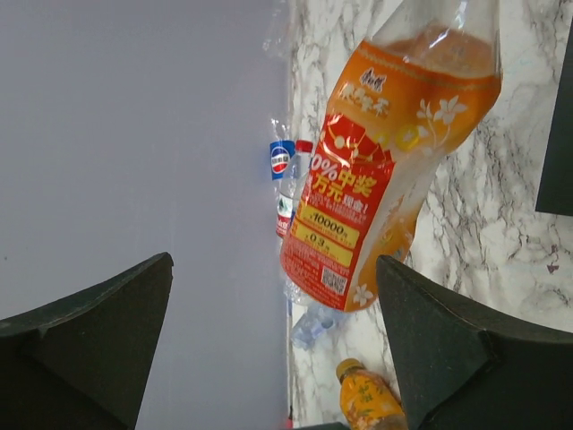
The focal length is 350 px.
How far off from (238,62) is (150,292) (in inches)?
28.26

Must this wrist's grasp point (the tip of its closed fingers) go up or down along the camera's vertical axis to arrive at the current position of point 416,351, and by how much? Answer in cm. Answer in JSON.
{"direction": "down", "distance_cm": 2.1}

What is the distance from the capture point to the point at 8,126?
553 mm

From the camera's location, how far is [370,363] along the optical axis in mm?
504

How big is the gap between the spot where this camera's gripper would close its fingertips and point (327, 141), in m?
0.06

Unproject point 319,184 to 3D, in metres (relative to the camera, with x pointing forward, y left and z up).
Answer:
(0.155, -0.013, 0.015)

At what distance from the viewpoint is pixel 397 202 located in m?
0.16

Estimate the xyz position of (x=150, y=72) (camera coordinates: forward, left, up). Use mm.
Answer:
(660, 263, 279)

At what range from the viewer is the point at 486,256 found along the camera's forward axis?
13.81 inches

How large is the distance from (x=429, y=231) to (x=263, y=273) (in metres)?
0.41

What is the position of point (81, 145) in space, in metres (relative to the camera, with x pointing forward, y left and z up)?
(0.598, 0.357, 0.127)

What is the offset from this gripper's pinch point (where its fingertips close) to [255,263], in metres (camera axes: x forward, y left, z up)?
(0.585, 0.064, -0.074)

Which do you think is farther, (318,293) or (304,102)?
(304,102)

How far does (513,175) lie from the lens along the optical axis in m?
0.33

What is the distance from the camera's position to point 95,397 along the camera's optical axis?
91mm

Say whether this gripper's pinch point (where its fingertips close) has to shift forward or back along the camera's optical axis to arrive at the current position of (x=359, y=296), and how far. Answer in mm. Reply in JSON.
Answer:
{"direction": "forward", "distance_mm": 34}

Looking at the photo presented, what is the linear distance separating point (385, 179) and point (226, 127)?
628 millimetres

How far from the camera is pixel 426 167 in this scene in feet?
0.49

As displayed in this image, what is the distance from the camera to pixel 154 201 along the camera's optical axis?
0.65 meters

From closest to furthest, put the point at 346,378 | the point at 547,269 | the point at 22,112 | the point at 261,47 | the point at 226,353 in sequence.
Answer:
the point at 547,269 < the point at 346,378 < the point at 22,112 < the point at 226,353 < the point at 261,47

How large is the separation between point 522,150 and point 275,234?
19.69 inches

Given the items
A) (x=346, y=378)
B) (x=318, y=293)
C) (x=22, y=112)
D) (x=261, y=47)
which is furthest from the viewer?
(x=261, y=47)

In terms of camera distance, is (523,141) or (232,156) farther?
(232,156)

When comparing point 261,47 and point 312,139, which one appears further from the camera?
point 261,47

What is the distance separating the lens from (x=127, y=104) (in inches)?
25.06

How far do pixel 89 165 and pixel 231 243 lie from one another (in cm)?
29.1

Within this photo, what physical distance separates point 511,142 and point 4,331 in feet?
1.27
